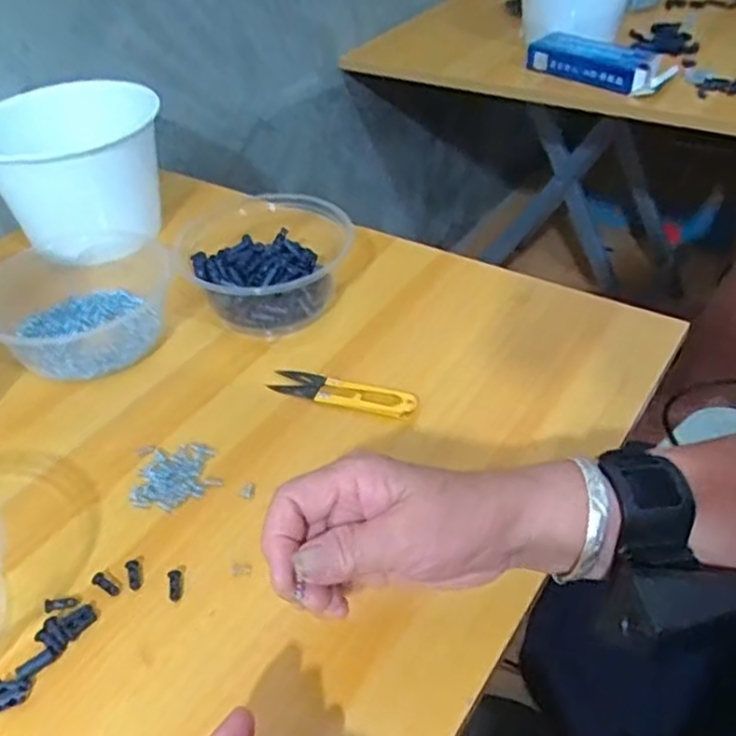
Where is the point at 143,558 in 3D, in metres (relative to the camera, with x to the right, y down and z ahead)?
(-0.124, 0.105, 0.377)

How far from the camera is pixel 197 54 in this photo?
0.73 m

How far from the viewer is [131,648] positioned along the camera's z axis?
0.34 meters

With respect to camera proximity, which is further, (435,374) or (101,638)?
(435,374)

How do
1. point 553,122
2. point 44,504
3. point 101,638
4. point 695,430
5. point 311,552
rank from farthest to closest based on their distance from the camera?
1. point 553,122
2. point 695,430
3. point 44,504
4. point 101,638
5. point 311,552

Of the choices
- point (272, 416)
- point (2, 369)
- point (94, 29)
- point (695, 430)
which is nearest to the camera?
point (272, 416)

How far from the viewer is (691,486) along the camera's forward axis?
0.31 m

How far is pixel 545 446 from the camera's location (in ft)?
1.41

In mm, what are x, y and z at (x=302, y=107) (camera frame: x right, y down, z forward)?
(-83, -326, 886)

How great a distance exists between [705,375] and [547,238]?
0.43m

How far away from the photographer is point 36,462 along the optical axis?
1.416 ft

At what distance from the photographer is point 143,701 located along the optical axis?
12.53 inches

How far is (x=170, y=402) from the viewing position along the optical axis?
0.47 meters

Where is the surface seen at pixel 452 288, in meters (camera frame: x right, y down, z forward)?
(0.064, -0.060, 0.535)

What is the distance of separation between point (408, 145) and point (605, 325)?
0.67m

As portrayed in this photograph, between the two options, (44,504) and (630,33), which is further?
(630,33)

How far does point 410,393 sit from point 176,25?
48.1 centimetres

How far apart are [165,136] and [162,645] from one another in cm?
56.4

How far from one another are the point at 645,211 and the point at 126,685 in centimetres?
111.9

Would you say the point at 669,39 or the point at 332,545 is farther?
the point at 669,39

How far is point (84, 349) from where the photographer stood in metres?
0.49

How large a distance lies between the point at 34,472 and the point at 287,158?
0.59 meters

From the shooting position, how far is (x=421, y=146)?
1.12 metres
